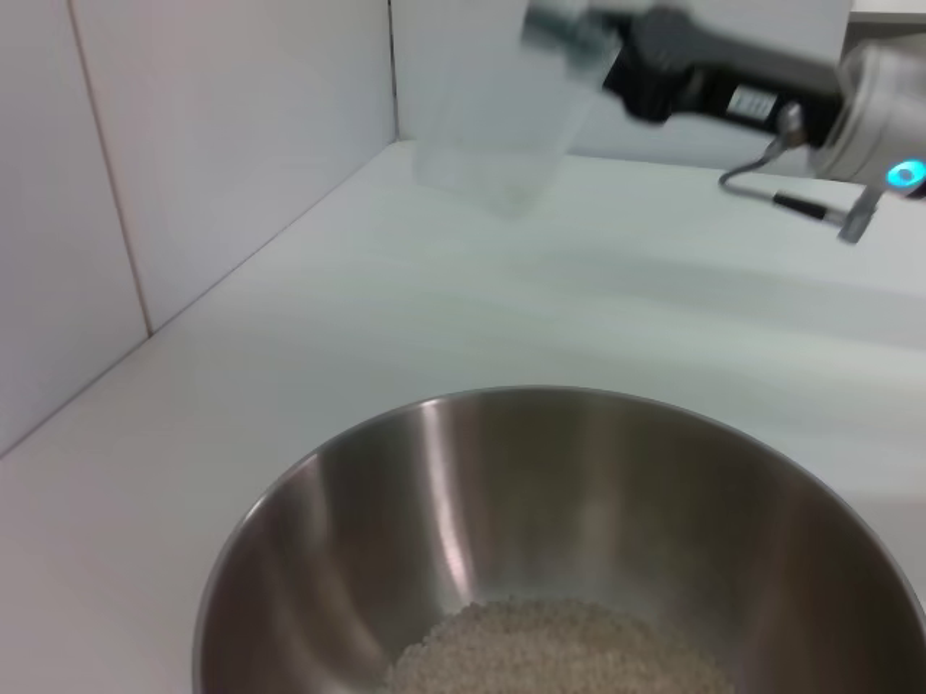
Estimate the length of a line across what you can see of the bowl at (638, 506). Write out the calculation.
Real size ≈ 21.6 cm
Edge pixels: (229, 540), (876, 540)
Size in pixels = 876 - 229 = 647 px
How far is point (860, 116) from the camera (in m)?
0.422
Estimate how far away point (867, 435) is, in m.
0.476
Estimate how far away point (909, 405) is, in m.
0.497
